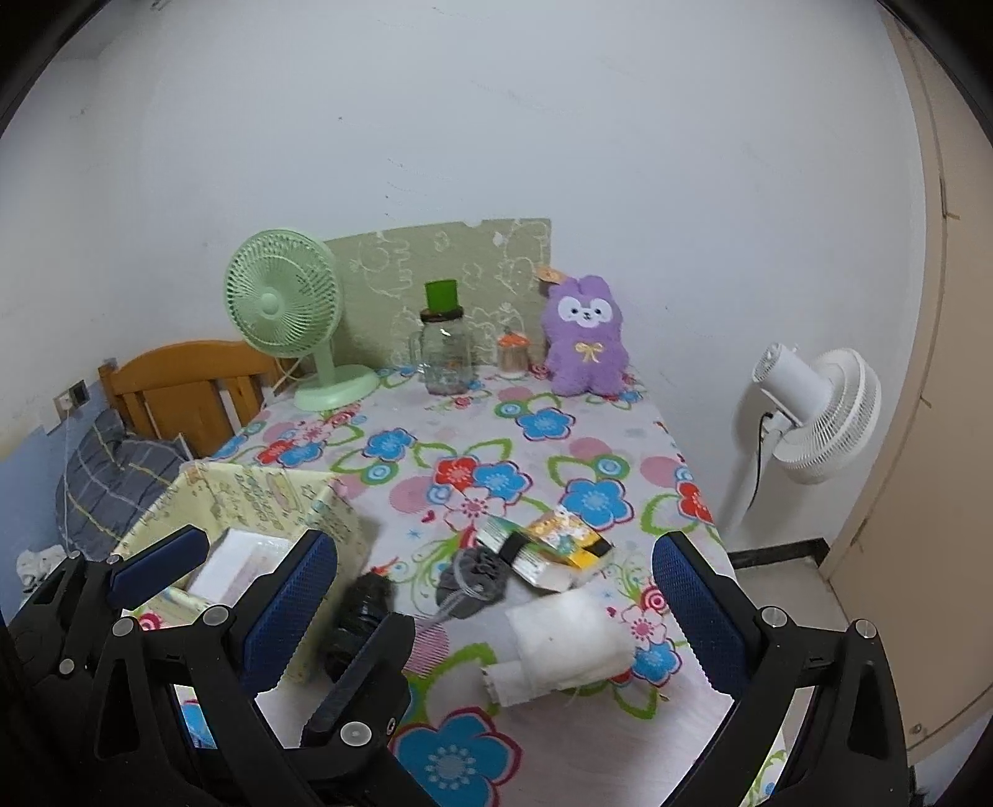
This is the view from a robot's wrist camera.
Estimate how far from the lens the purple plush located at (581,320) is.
Approx. 0.597m.

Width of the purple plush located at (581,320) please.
Approx. 0.122m.

